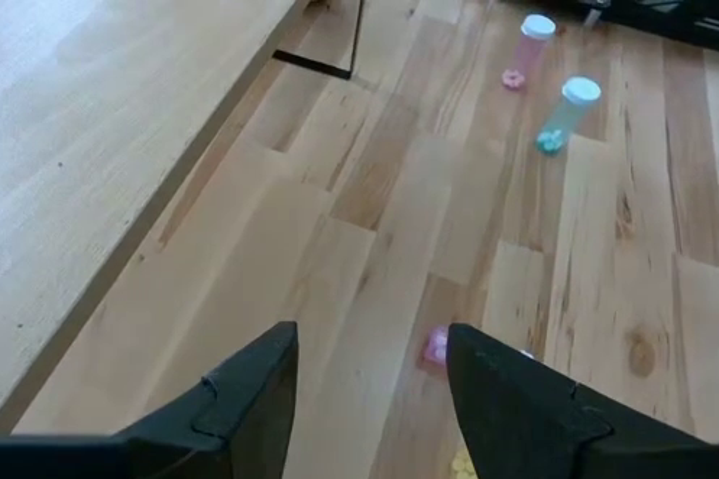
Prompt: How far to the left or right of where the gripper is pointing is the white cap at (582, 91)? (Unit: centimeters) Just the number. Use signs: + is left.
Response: -17.7

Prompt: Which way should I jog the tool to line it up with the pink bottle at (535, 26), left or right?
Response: right

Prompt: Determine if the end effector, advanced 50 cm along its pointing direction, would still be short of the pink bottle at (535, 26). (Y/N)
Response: N

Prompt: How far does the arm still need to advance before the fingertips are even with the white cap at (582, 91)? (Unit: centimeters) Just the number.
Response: 28.7

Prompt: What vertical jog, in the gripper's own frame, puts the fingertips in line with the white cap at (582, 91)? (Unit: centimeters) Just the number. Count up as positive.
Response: 5.8

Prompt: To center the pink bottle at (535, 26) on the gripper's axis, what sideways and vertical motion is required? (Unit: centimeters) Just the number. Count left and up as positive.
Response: -15.8, 11.1

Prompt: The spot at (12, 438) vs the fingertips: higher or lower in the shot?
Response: lower

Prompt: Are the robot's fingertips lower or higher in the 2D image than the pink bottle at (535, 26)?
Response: lower

